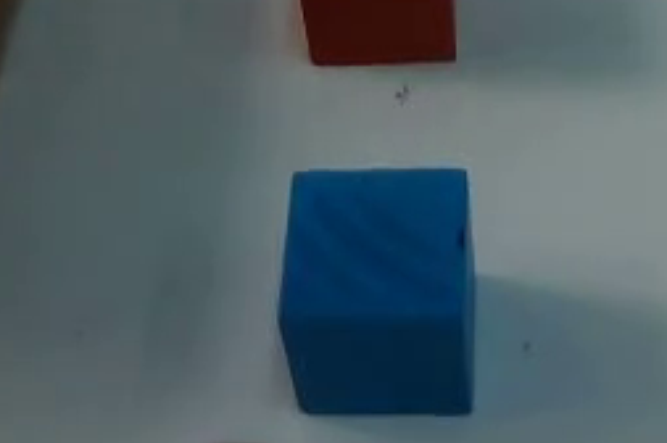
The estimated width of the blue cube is 5.0 cm.
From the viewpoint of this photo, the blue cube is 41.9 cm away.
